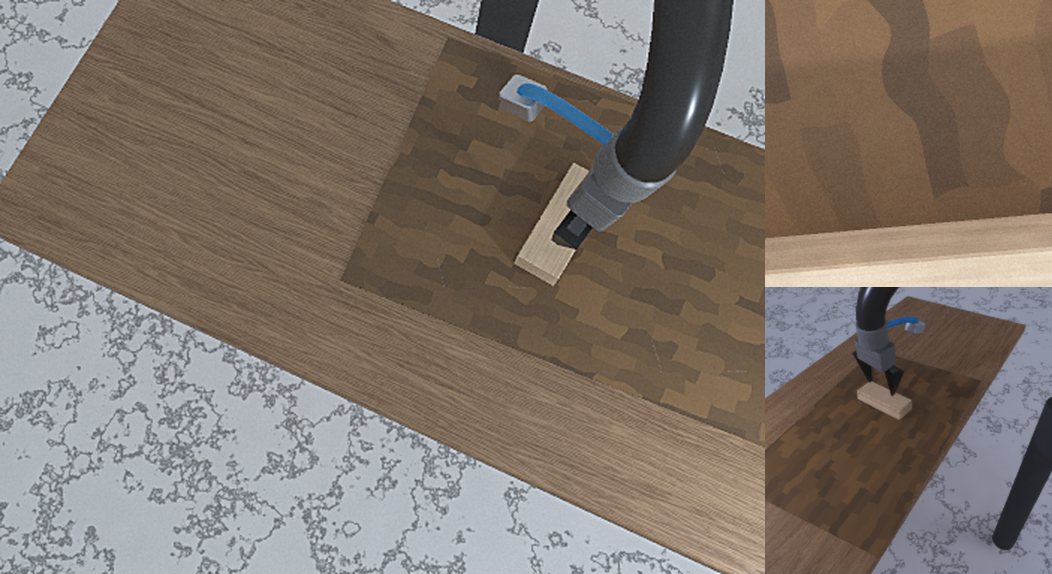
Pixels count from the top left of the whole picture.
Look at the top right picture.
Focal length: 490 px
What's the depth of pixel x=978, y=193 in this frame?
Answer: 7 in
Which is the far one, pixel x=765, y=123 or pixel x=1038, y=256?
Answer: pixel x=765, y=123
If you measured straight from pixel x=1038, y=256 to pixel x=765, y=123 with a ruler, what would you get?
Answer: 4 in
